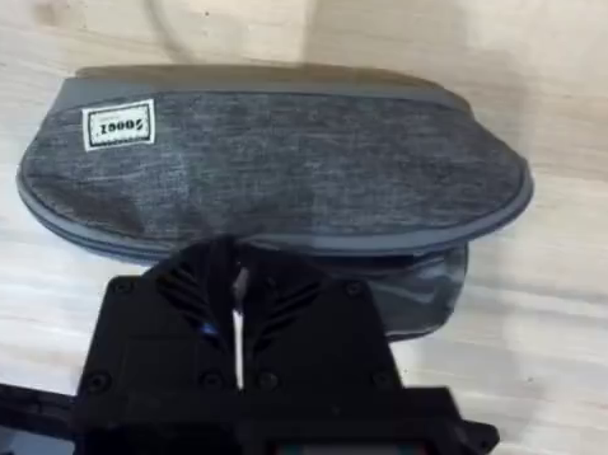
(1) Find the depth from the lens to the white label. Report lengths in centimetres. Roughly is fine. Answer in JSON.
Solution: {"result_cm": 22}
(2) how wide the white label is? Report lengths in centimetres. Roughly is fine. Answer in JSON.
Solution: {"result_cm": 2}
